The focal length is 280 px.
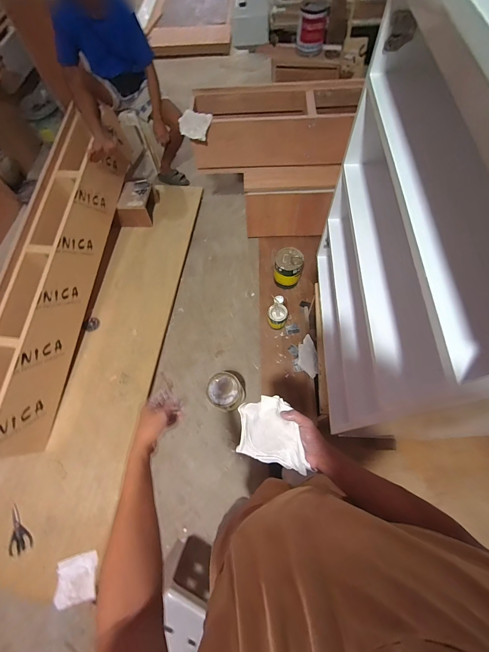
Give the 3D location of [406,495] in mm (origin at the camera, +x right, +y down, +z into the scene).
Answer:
(253, 265, 429)

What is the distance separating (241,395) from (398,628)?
124.3 cm

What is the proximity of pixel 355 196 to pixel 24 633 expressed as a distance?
2.00m

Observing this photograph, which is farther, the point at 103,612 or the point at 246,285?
the point at 246,285

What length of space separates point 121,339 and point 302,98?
160.0 cm

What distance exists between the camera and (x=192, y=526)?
1.24 metres

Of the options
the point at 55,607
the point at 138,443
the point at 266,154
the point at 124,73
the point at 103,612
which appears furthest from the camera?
the point at 124,73

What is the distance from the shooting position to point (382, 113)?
1.693ft

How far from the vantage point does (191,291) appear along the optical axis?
1.76 metres

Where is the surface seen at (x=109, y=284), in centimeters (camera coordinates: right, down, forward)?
(-83.9, -26.1, 171.4)

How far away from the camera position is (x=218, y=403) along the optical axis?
50.15 inches

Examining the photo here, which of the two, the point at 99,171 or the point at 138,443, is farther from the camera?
the point at 99,171

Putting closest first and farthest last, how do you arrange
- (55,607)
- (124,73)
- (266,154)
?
(55,607), (266,154), (124,73)

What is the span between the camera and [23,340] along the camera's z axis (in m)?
1.20

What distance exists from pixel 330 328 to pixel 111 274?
1422 mm

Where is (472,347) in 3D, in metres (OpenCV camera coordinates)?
(0.265, 0.024, 0.321)

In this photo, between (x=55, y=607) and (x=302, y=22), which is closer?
(x=55, y=607)

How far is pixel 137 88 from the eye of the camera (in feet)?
5.85

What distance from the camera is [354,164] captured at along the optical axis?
2.374 feet

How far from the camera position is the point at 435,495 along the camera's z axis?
1.23 m

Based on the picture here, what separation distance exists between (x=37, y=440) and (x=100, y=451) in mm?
306

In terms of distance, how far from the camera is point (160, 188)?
7.047ft

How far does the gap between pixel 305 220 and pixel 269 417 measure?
1489 millimetres
